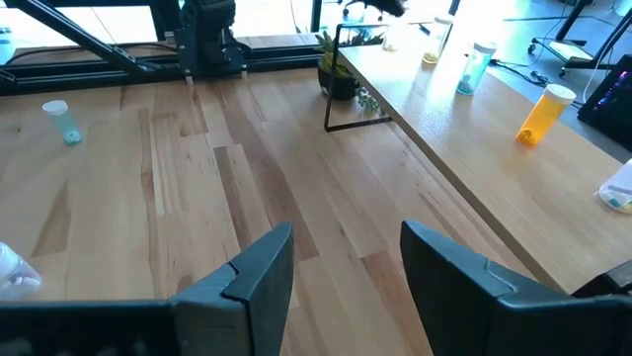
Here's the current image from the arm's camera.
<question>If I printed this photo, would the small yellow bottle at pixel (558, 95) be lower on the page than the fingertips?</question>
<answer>no</answer>
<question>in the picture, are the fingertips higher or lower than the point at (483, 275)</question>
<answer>higher</answer>
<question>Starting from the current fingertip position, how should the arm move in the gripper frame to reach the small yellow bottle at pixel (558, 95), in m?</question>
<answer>0.210 right, 0.024 up and 0.211 forward</answer>
